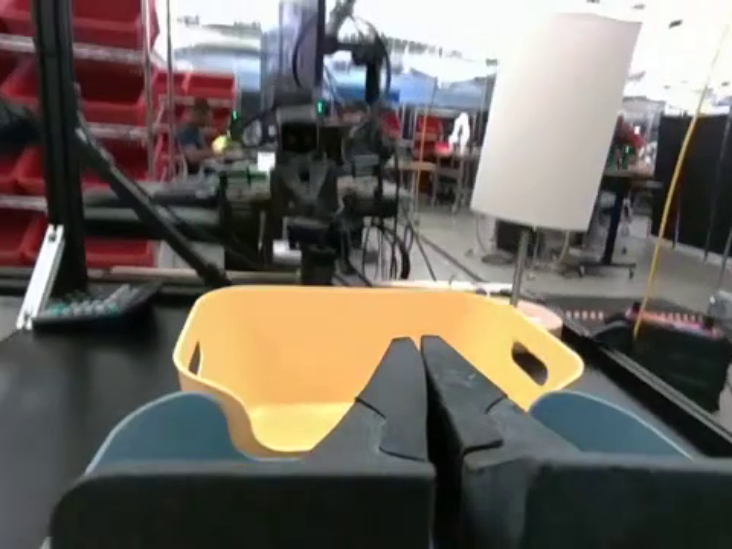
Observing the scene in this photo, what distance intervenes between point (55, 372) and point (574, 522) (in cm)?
57.2

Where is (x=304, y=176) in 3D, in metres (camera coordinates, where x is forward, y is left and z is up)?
(0.548, 0.069, 0.109)

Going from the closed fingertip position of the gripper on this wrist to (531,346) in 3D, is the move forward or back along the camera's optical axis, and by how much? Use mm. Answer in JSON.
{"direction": "forward", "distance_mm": 307}

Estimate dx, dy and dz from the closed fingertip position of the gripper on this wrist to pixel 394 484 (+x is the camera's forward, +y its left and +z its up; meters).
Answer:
(-0.074, 0.007, 0.004)

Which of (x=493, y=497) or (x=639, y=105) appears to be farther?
(x=639, y=105)

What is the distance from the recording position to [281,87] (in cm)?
59.4

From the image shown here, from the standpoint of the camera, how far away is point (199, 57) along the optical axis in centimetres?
362.0

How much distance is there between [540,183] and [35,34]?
668 millimetres

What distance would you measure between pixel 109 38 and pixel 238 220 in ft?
4.760

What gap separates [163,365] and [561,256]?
4062 millimetres

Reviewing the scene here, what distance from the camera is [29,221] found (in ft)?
6.772

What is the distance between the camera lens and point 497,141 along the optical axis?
68.2cm

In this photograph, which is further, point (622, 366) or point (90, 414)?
point (622, 366)

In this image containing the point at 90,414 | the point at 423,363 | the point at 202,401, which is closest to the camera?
the point at 423,363

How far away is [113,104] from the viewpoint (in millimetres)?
2039

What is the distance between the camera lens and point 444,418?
74 mm

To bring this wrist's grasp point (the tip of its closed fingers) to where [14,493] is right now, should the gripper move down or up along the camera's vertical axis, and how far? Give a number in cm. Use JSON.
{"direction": "down", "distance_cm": 13.6}

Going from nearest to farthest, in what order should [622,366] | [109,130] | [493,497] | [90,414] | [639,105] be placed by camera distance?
[493,497]
[90,414]
[622,366]
[109,130]
[639,105]

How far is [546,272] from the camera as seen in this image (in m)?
4.172

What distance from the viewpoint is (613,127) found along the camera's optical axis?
2.147ft

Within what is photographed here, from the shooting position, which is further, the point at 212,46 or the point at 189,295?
the point at 212,46

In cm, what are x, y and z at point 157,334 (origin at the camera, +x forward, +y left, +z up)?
(59.9, 25.6, -7.4)

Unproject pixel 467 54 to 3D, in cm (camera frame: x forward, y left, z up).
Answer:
(447.0, -91.6, 199.5)

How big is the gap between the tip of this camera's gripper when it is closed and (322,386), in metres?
0.397

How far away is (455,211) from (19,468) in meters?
4.794

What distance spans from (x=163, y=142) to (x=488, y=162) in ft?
6.690

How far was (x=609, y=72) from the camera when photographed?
24.38 inches
